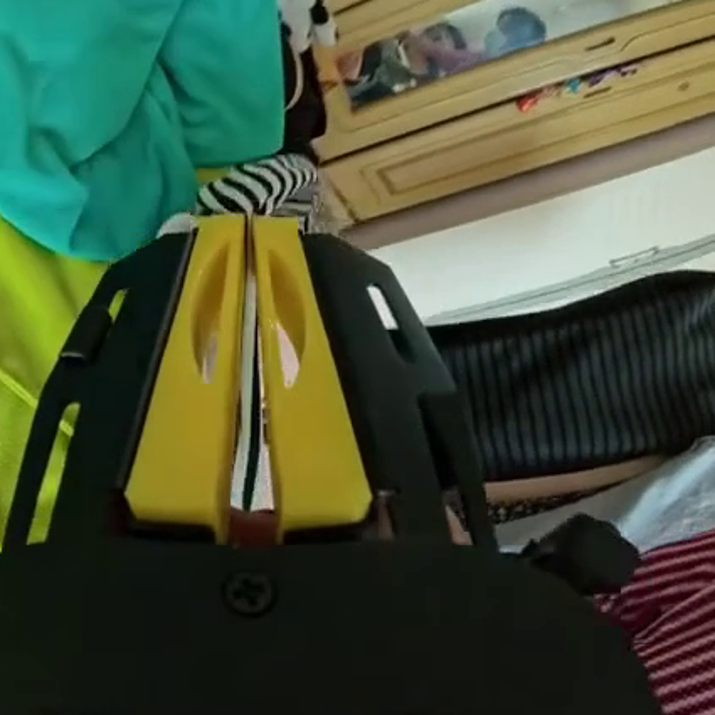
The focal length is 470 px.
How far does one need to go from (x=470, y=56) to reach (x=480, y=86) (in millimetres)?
114

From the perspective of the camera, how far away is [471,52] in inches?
49.32

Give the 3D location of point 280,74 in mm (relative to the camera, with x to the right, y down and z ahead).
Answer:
(-74, -299, 438)

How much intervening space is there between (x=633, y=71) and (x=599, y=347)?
979 millimetres

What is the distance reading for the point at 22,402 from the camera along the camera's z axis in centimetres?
26.6

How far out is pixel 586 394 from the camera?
3.349ft

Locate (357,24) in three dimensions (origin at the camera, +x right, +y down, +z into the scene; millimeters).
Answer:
(40, -951, 1153)

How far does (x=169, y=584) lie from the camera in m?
0.05

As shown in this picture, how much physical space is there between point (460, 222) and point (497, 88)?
2.017 feet

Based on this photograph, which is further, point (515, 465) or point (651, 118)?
point (651, 118)

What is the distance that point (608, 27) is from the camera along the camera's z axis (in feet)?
3.64

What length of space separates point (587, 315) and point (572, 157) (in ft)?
3.29

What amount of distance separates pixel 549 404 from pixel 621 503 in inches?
10.69

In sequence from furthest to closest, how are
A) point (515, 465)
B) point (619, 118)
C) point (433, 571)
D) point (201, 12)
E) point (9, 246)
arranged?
point (619, 118)
point (515, 465)
point (201, 12)
point (9, 246)
point (433, 571)

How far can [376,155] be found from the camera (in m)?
1.52

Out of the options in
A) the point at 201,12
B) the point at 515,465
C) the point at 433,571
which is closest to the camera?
the point at 433,571

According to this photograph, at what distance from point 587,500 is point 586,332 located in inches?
14.61

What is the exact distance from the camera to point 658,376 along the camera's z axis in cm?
98.4

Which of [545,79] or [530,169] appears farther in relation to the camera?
[530,169]

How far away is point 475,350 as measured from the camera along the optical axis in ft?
3.54

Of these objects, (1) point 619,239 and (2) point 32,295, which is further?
(1) point 619,239

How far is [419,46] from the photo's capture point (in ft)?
4.03

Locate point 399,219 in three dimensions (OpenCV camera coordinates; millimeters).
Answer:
(184, -555, 1897)
